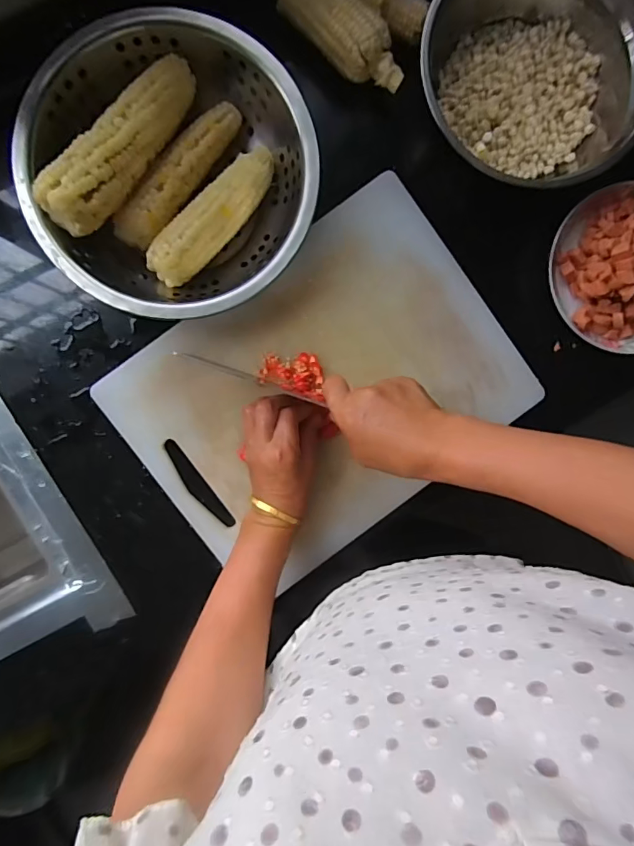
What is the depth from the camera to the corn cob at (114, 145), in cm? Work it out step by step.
Opposite edges: (48, 217), (194, 76)
Physical size across the view: about 18.6 cm
Size in pixels = sqrt((194 - 48)^2 + (217 - 76)^2) = 203 px
Focal length: about 470 px
Depth = focal length * physical size / size in pixels = 470 * 18.6 / 203 = 43.1 cm
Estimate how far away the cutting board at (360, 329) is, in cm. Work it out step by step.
Opposite edges: (170, 500), (469, 280)
Physical size across the view: about 39.0 cm
Size in pixels = sqrt((469 - 170)^2 + (500 - 280)^2) = 371 px
Depth = focal length * physical size / size in pixels = 470 * 39.0 / 371 = 49.4 cm
